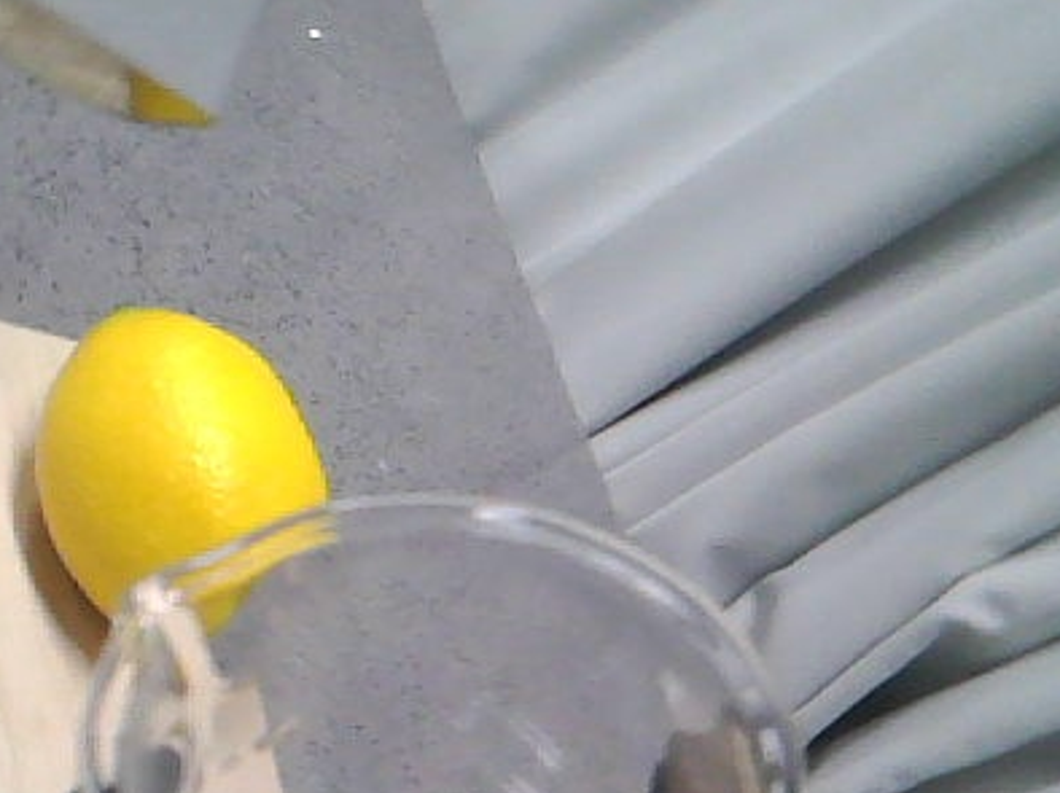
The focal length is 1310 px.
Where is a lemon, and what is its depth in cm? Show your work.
Pixel: (173, 447)
Edges: (42, 499), (277, 375)
Apparent size = sqrt((277 - 42)**2 + (499 - 375)**2) = 266 px
True size ~ 6.2 cm
Distance from the camera = focal length * true size / apparent size = 1310 * 6.2 / 266 = 30.5 cm
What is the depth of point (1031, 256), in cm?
55.7
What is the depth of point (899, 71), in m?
0.607
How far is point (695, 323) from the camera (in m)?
0.658
